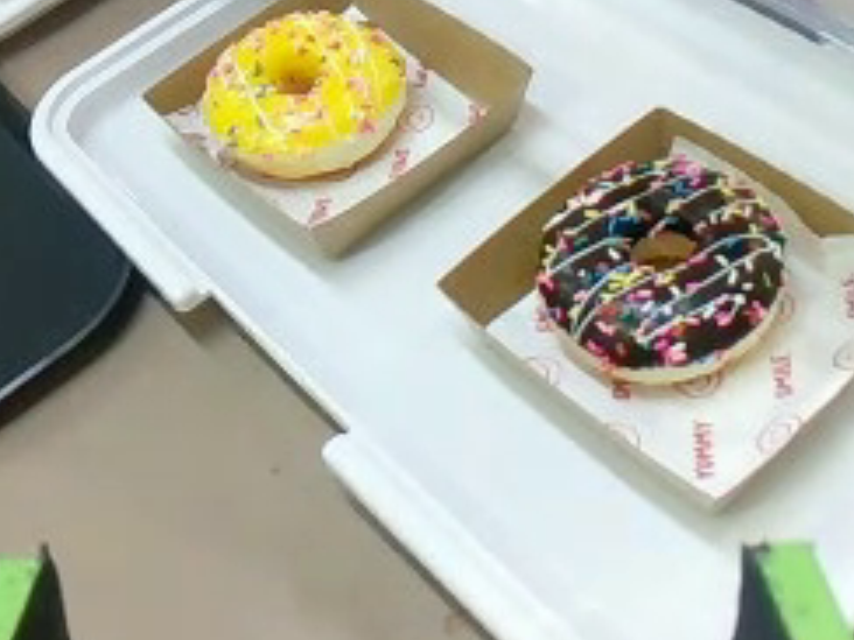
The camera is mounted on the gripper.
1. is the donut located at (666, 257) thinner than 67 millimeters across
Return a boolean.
false
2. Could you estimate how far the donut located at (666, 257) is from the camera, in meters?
Its depth is about 0.447 meters.
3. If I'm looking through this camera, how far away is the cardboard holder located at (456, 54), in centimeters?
Around 57.8 centimeters.
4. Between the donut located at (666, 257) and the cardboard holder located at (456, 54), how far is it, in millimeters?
About 171 millimeters.
